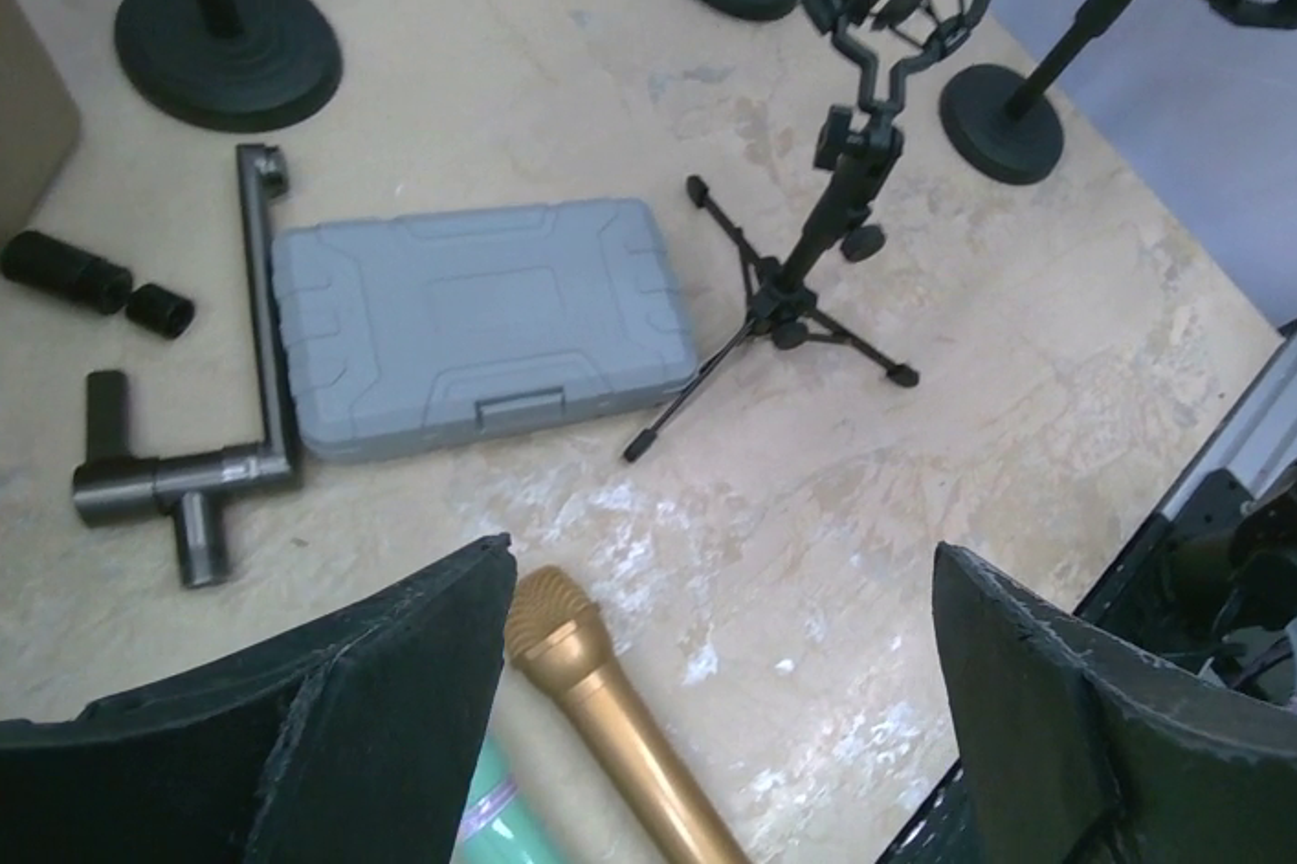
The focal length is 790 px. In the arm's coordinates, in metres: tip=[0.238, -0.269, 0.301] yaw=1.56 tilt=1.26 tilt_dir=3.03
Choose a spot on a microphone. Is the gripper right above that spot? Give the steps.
Microphone: pixel (556, 633)
Going straight down, the gripper lands at: (590, 684)
Offset right in the image ≈ -0.017 m
Offset up in the image ≈ 0.021 m
Image right, in the arm's axes = (cos(yaw), sin(yaw)) = (cos(1.56), sin(1.56)) = (0.011, 1.000)
Image up, in the arm's axes = (-sin(yaw), cos(yaw)) = (-1.000, 0.011)
Move = offset right × image right + offset up × image up = -0.017 × (0.011, 1.000) + 0.021 × (-1.000, 0.011) = (-0.021, -0.017) m
Target = tip + move = (0.238, -0.269) + (-0.021, -0.017) = (0.217, -0.286) m
Length of the move = √((-0.021)² + (-0.017)²) = 0.027 m
Lined up (within 0.02 m)? 0.027 ≥ 0.02, so no
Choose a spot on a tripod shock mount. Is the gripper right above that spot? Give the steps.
Tripod shock mount: pixel (859, 149)
Going straight down, the gripper lands at: (590, 684)
Offset right in the image ≈ 0.078 m
Offset up in the image ≈ 0.199 m
Image right, in the arm's axes = (cos(yaw), sin(yaw)) = (cos(1.56), sin(1.56)) = (0.011, 1.000)
Image up, in the arm's axes = (-sin(yaw), cos(yaw)) = (-1.000, 0.011)
Move = offset right × image right + offset up × image up = 0.078 × (0.011, 1.000) + 0.199 × (-1.000, 0.011) = (-0.198, 0.080) m
Target = tip + move = (0.238, -0.269) + (-0.198, 0.080) = (0.040, -0.189) m
Length of the move = √((-0.198)² + 0.080²) = 0.214 m
Lined up (within 0.02 m)? 0.214 ≥ 0.02, so no
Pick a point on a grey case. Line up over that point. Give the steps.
Grey case: pixel (481, 323)
Going straight down, the gripper lands at: (590, 684)
Offset right in the image ≈ -0.070 m
Offset up in the image ≈ 0.170 m
Image right, in the arm's axes = (cos(yaw), sin(yaw)) = (cos(1.56), sin(1.56)) = (0.011, 1.000)
Image up, in the arm's axes = (-sin(yaw), cos(yaw)) = (-1.000, 0.011)
Move = offset right × image right + offset up × image up = -0.070 × (0.011, 1.000) + 0.170 × (-1.000, 0.011) = (-0.171, -0.068) m
Target = tip + move = (0.238, -0.269) + (-0.171, -0.068) = (0.067, -0.337) m
Length of the move = √((-0.171)² + (-0.068)²) = 0.184 m
Lined up before the move (within 0.02 m)? 0.184 ≥ 0.02, so no
